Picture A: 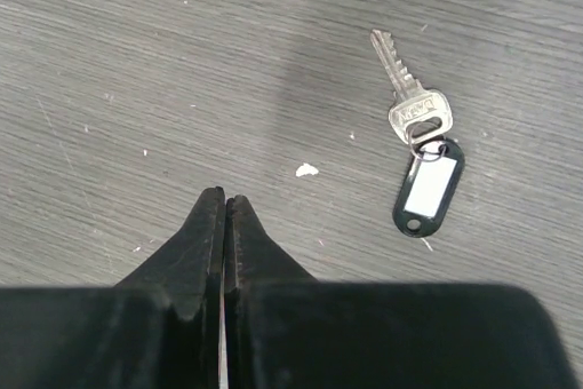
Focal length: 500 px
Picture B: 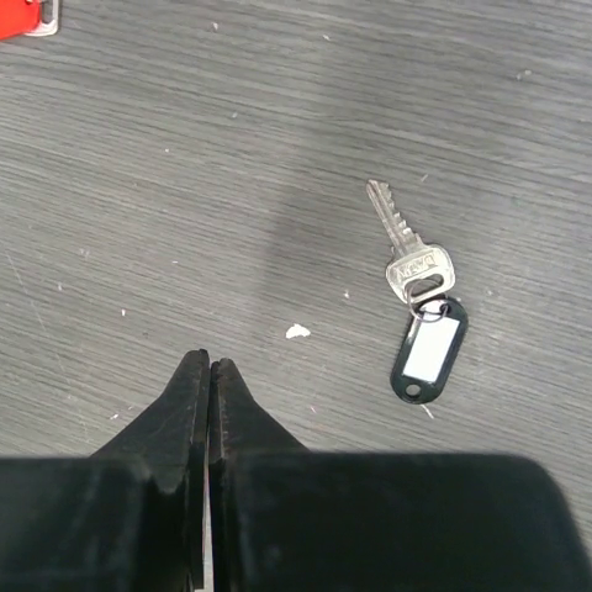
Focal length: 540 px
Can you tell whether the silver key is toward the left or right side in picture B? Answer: right
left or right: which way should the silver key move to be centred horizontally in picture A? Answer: left
